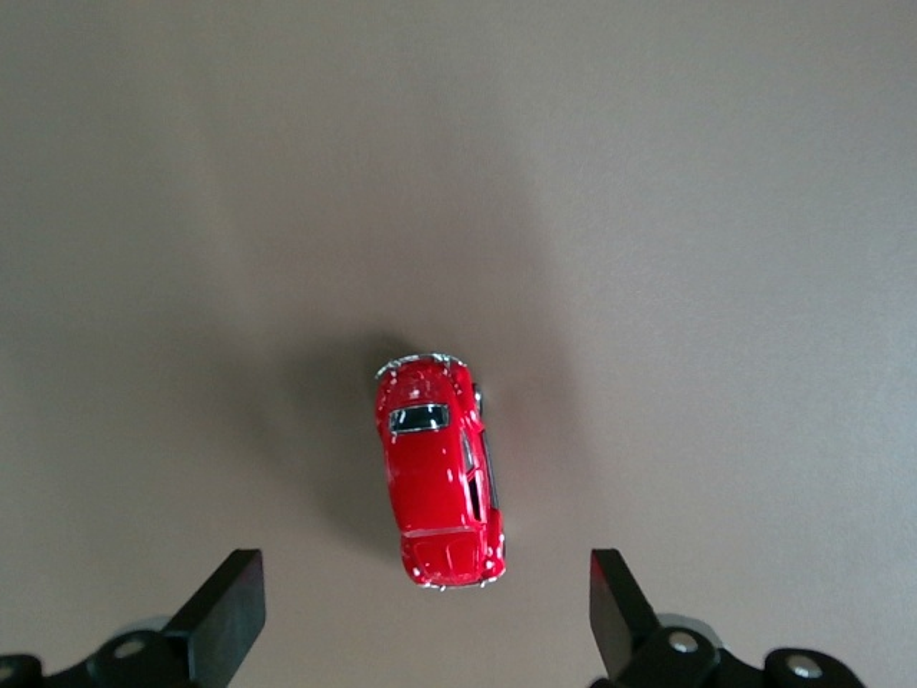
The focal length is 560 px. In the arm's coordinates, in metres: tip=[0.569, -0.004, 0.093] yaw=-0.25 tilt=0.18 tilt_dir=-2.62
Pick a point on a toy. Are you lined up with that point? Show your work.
Toy: at (437, 472)
Going straight down, the gripper lands at: (458, 466)
Gap right in the picture ≈ -0.009 m
Gap up in the picture ≈ -0.002 m
Picture right, in the arm's axes = (cos(yaw), sin(yaw)) = (cos(-0.25), sin(-0.25)) = (0.969, -0.247)
Picture up, in the arm's axes = (-sin(yaw), cos(yaw)) = (0.247, 0.969)
Move = gap right * picture right + gap up * picture up = -0.009 * (0.969, -0.247) + (-0.002) * (0.247, 0.969) = (-0.009, 0.000) m
Goal = tip + move = (0.569, -0.004) + (-0.009, 0.000) = (0.560, -0.004) m
Distance to move = sqrt((-0.009)^2 + 0.000^2) = 0.009 m
Lined up (within 0.02 m)? 0.009 < 0.02, so yes
